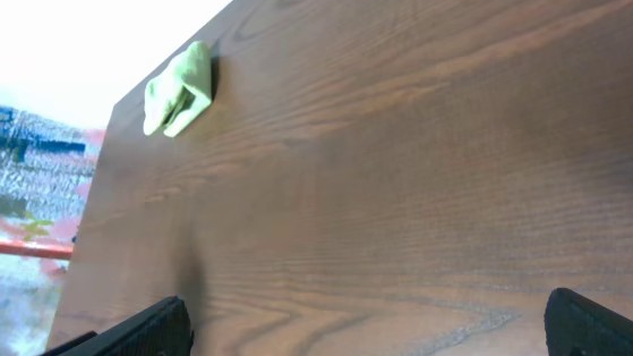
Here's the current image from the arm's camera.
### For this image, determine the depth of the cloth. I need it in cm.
55.2

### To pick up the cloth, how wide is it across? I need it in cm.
8.1

